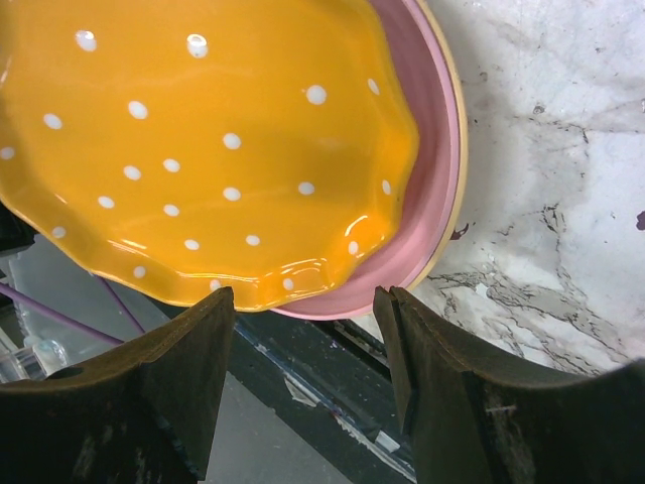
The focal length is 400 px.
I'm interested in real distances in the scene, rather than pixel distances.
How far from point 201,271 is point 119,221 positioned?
52mm

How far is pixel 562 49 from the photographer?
150mm

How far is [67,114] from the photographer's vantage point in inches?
6.85

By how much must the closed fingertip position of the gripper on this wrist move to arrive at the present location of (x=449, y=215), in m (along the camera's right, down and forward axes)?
(0.058, -0.032, 0.016)

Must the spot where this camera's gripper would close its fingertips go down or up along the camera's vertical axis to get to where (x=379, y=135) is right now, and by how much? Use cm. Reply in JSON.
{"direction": "up", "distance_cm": 6.6}

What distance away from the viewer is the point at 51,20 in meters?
0.148

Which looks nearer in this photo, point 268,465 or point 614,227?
point 614,227

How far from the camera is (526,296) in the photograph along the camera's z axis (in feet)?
0.632

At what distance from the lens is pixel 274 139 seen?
0.577 feet

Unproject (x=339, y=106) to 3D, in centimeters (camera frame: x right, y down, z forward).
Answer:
(0.6, -5.7, 16.3)

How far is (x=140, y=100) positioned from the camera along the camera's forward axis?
16.9 centimetres

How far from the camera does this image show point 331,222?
20.1 cm

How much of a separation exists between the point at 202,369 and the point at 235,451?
1.262 ft

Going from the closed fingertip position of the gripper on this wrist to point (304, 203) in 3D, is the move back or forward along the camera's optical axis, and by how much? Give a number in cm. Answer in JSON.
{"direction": "forward", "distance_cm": 4.6}

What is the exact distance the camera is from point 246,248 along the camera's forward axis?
0.218m

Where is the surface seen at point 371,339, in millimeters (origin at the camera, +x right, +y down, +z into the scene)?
(31, 64, 266)

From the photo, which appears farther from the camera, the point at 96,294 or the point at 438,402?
the point at 96,294

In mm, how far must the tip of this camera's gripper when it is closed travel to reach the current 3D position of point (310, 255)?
68

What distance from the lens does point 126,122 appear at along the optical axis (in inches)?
6.94

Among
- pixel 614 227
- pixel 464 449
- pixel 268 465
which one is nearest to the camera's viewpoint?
pixel 464 449

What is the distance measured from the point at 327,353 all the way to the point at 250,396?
0.415ft

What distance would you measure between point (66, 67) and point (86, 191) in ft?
0.203

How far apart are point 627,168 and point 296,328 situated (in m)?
0.228

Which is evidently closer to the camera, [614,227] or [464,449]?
[464,449]

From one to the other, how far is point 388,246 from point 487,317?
65 mm

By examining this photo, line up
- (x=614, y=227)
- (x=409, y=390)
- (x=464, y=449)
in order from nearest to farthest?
(x=464, y=449)
(x=409, y=390)
(x=614, y=227)

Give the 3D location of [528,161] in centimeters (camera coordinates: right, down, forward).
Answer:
(8.8, -3.6, 17.1)
